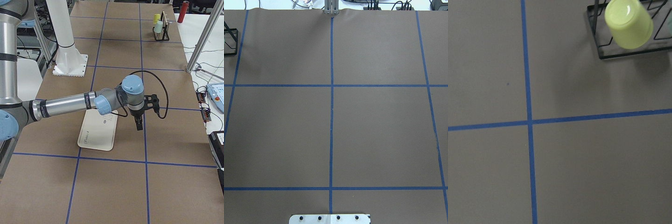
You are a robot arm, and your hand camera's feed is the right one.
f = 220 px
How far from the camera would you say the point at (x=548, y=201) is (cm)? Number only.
43.9

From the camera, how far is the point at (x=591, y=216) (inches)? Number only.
16.9

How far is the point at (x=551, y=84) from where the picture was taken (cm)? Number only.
47.0

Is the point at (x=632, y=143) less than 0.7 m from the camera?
Yes

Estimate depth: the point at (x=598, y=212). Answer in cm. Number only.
42.9

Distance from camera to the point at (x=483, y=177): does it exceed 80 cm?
No

